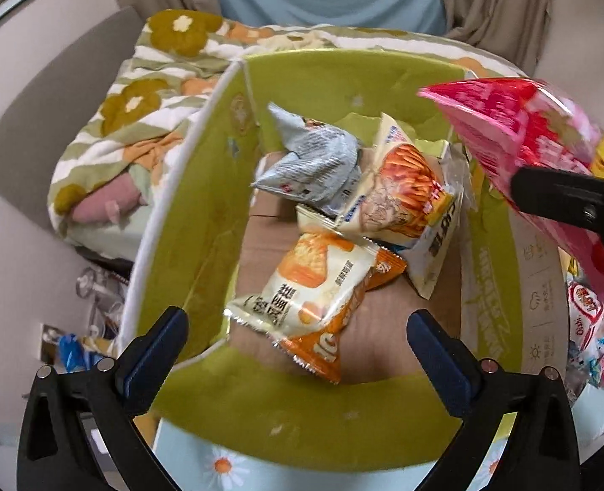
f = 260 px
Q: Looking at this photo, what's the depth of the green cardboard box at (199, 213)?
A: Looking through the camera, the green cardboard box at (199, 213) is about 179 mm away.
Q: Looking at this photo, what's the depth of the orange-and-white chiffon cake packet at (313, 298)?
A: Looking through the camera, the orange-and-white chiffon cake packet at (313, 298) is about 173 mm away.
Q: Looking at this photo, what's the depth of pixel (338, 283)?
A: Looking through the camera, pixel (338, 283) is about 177 mm away.
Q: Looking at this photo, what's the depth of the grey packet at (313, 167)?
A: Looking through the camera, the grey packet at (313, 167) is about 203 mm away.
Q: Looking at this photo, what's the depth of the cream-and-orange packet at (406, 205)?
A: Looking through the camera, the cream-and-orange packet at (406, 205) is about 176 mm away.
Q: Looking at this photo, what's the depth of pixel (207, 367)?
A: Looking through the camera, pixel (207, 367) is about 167 mm away.
